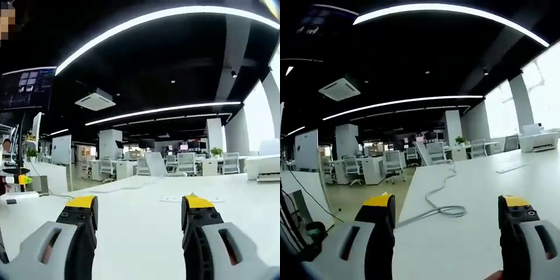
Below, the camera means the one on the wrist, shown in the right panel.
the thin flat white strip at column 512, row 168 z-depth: 0.51 m
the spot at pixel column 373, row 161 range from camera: 3.27 m
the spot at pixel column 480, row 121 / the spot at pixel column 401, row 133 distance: 3.64 m
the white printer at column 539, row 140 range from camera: 0.70 m
